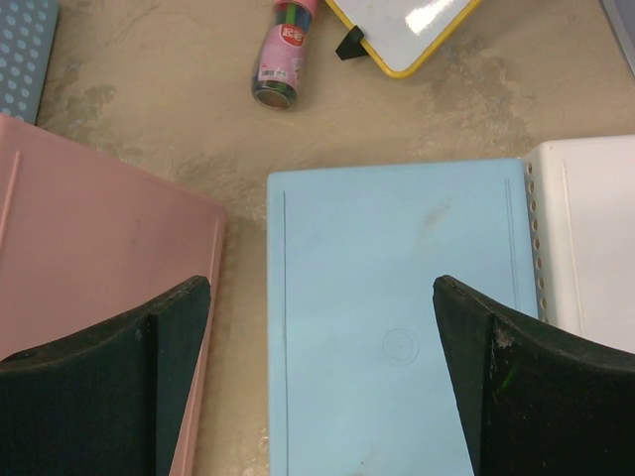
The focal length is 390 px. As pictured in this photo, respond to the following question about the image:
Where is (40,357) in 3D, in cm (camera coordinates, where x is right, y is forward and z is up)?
(-5.5, 7.5, -2.2)

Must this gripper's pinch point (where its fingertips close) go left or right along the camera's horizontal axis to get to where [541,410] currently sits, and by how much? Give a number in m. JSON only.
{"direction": "right", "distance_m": 0.044}

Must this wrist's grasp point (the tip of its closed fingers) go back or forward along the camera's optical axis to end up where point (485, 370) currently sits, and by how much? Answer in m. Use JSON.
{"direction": "back", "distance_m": 0.047}

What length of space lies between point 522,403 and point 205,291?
109 mm

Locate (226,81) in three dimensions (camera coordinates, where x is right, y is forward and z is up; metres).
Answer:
(-0.102, 0.408, 0.170)

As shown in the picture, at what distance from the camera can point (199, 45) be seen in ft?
1.370

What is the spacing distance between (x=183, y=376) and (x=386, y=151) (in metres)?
0.307

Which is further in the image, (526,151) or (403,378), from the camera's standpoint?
(526,151)

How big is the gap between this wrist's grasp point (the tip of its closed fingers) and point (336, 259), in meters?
0.137

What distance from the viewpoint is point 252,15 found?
0.415 m

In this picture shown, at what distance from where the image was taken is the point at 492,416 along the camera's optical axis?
98 mm

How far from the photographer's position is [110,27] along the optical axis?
43.3cm

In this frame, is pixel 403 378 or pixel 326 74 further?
pixel 326 74

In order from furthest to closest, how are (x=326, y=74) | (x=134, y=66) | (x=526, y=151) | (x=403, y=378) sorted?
(x=134, y=66) → (x=326, y=74) → (x=526, y=151) → (x=403, y=378)

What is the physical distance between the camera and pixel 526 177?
0.962 feet

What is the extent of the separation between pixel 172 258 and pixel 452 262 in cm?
20.6

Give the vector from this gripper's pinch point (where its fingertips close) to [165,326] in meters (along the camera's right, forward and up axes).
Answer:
(-0.043, -0.041, -0.008)

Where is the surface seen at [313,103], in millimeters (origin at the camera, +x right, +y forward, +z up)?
(-11, 394, 141)

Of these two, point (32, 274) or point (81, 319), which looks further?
point (81, 319)

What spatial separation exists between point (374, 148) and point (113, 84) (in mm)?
295

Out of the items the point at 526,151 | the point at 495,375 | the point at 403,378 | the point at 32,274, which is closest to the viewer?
the point at 495,375

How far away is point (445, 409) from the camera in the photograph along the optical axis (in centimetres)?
26.3

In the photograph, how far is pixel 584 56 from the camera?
370mm

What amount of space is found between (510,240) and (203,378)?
0.954 ft

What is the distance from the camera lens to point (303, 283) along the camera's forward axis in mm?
287

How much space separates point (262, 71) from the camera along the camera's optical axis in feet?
1.164

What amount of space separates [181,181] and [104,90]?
143 millimetres
